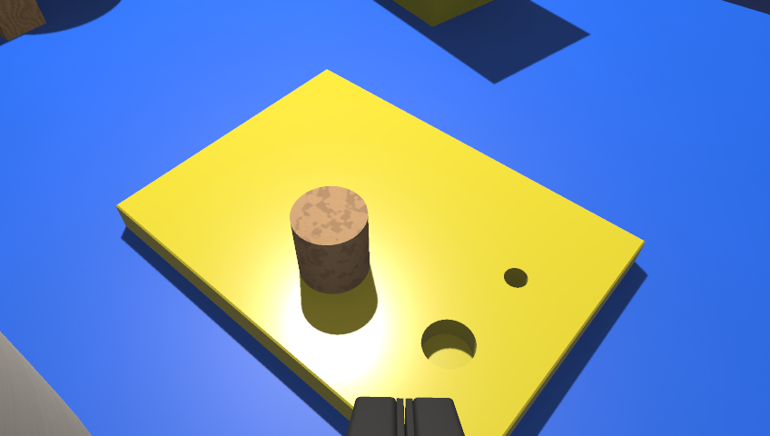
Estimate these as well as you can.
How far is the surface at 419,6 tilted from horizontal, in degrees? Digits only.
90

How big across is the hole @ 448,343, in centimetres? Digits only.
1.4

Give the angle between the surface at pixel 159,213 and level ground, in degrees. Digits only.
0

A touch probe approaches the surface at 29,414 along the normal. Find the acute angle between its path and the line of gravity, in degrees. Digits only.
89

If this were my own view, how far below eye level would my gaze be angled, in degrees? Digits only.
49

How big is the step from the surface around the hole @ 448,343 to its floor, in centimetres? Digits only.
0.8

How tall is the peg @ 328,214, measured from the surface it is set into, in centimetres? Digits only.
2.2

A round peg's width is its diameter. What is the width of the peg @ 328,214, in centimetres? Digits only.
2.0

